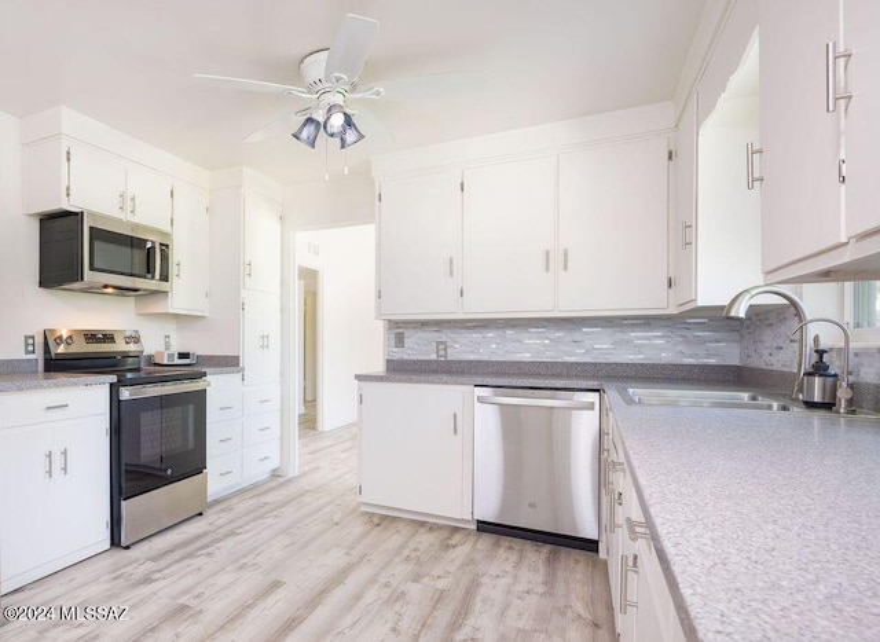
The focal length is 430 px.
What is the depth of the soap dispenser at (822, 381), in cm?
139.0
